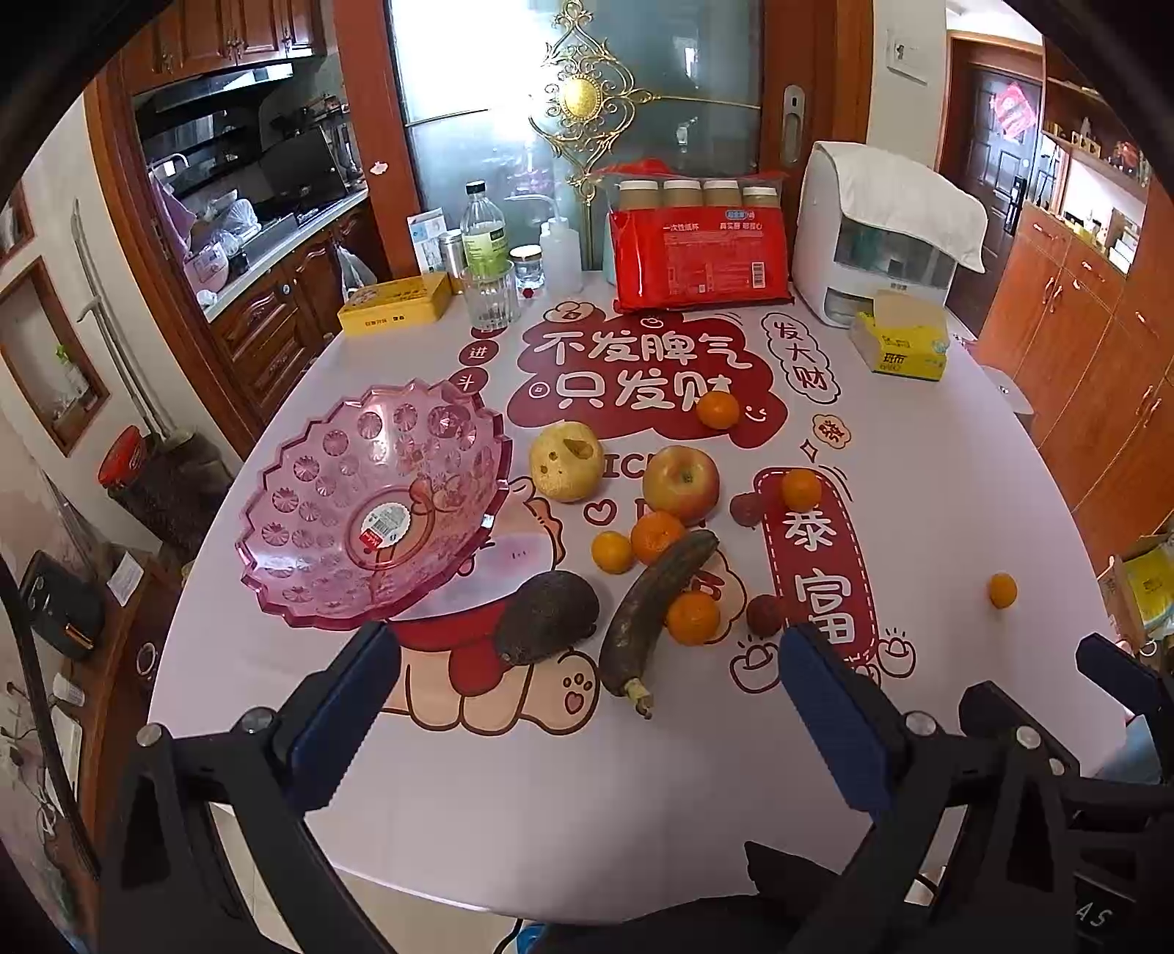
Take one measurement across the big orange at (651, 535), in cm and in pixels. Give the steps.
Physical span ≈ 4.2 cm
Edge pixels: (634, 552), (674, 516)
Apparent span = √((674 - 634)² + (552 - 516)²) = 54 px
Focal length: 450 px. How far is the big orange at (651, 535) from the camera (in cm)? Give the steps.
Depth = focal length · physical span / apparent span = 450 · 4.2 / 54 = 35.0 cm
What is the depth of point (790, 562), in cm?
36.4
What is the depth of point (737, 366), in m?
0.540
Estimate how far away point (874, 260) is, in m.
0.490
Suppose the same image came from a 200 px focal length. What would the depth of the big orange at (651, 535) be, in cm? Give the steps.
Depth = focal length · physical span / apparent span = 200 · 4.2 / 54 = 15.6 cm
